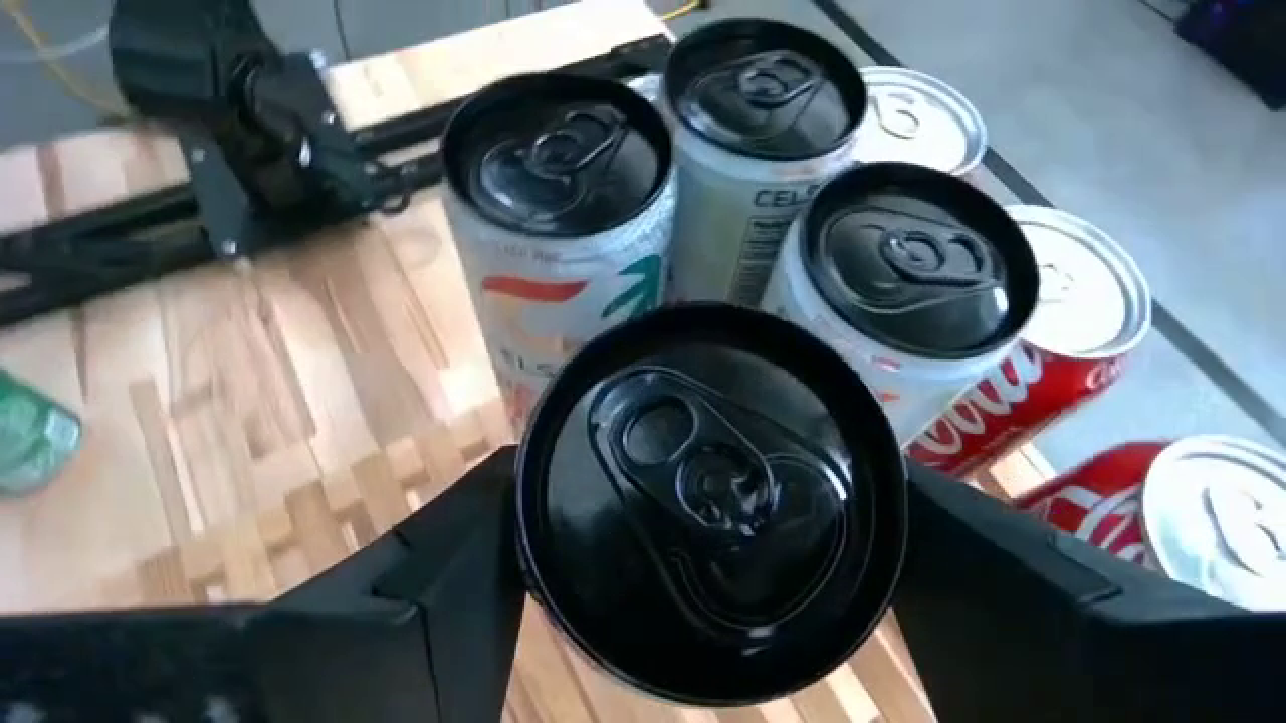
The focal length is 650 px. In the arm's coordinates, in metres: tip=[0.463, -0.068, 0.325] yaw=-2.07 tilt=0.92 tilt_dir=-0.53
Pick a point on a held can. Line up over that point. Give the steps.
Held can: pixel (708, 527)
Spot straight below the gripper: (718, 471)
Error right in the picture: about -0.005 m
Error up in the picture: about -0.015 m
Picture right, in the arm's axes = (cos(yaw), sin(yaw)) = (cos(-2.07), sin(-2.07)) = (-0.479, -0.878)
Picture up, in the arm's axes = (-sin(yaw), cos(yaw)) = (0.878, -0.479)
Move = error right * picture right + error up * picture up = -0.005 * (-0.479, -0.878) + (-0.015) * (0.878, -0.479) = (-0.011, 0.012) m
Goal = tip + move = (0.463, -0.068) + (-0.011, 0.012) = (0.452, -0.056) m
Length of the move = sqrt((-0.011)^2 + 0.012^2) = 0.016 m
Lined up already (within 0.02 m)? 0.016 < 0.02, so yes
